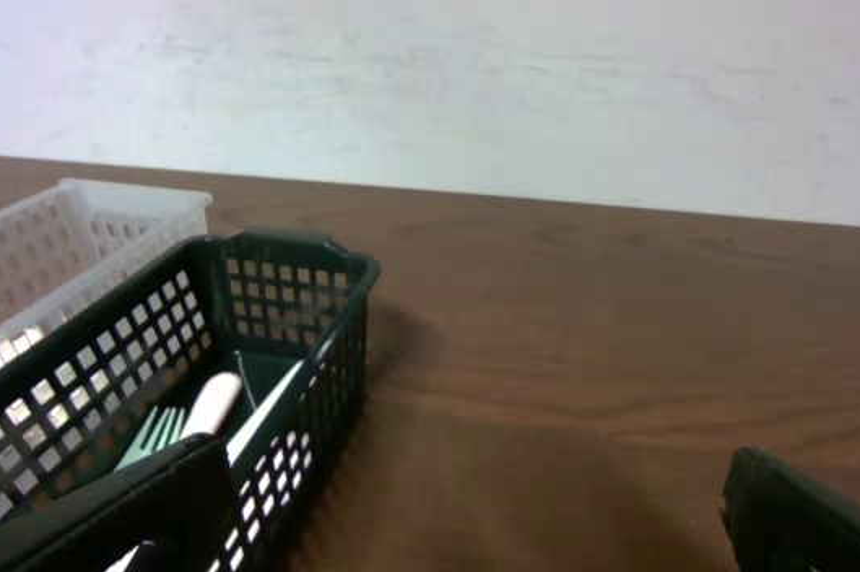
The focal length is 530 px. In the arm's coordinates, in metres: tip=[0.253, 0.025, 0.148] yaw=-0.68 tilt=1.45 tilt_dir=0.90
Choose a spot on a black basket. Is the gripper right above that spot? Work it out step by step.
Black basket: pixel (244, 306)
Going straight down, the gripper lands: below the picture
Offset right in the picture ~ -0.153 m
Offset up in the picture ~ 0.225 m
Picture right, in the arm's axes = (cos(yaw), sin(yaw)) = (cos(-0.68), sin(-0.68)) = (0.778, -0.629)
Picture up, in the arm's axes = (-sin(yaw), cos(yaw)) = (0.629, 0.778)
Move = offset right * picture right + offset up * picture up = -0.153 * (0.778, -0.629) + 0.225 * (0.629, 0.778) = (0.022, 0.271) m
Target = tip + move = (0.253, 0.025) + (0.022, 0.271) = (0.275, 0.296) m
Length of the move = sqrt(0.022**2 + 0.271**2) = 0.272 m
Lined up (within 0.02 m)? 0.272 >= 0.02, so no
